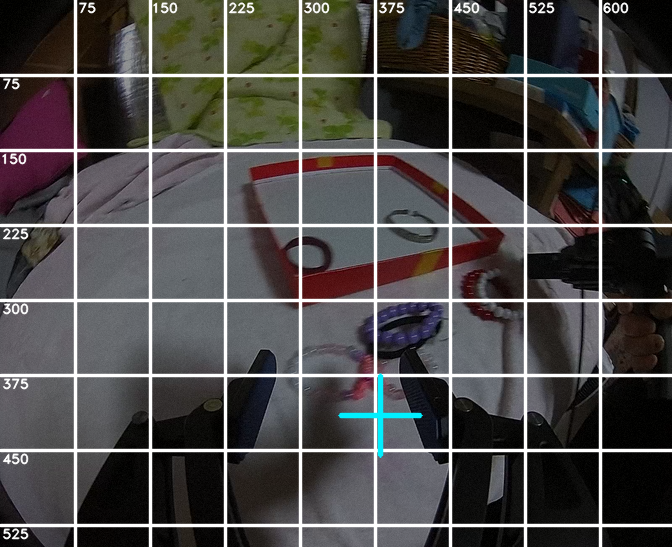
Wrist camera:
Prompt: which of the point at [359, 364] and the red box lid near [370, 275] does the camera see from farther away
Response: red box lid near [370, 275]

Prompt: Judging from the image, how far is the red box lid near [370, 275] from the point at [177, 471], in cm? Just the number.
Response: 21.0

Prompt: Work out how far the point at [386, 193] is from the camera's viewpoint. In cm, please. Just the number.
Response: 36.0

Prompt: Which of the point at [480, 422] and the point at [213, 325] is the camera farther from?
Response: point at [213, 325]

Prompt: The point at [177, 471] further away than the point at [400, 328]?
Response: no

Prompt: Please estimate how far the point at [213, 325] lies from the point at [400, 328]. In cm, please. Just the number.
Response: 15.1

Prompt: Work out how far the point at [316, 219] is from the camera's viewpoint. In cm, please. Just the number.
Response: 29.0

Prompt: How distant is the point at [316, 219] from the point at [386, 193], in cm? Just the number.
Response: 13.5

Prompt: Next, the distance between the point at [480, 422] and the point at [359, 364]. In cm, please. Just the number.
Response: 12.1

